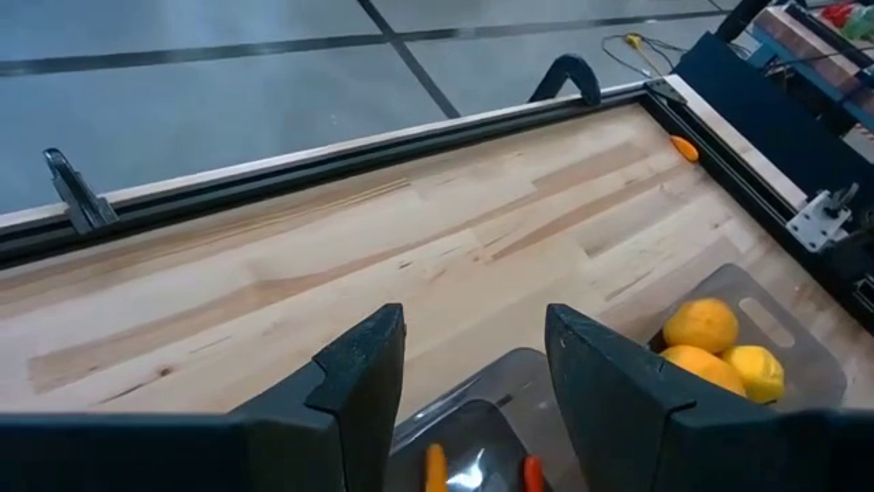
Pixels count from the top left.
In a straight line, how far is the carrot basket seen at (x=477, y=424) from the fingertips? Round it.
Approximately 26 centimeters.

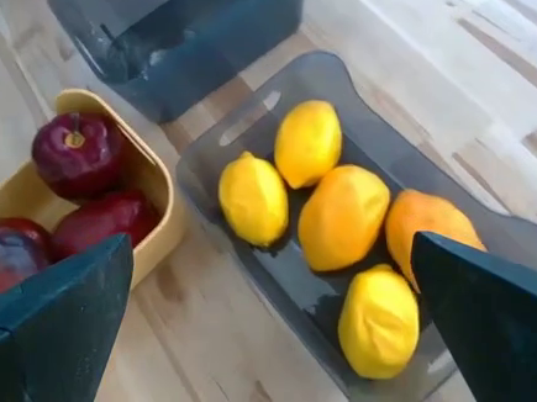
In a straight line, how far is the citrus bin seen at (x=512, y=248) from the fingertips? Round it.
Approximately 19 centimeters.

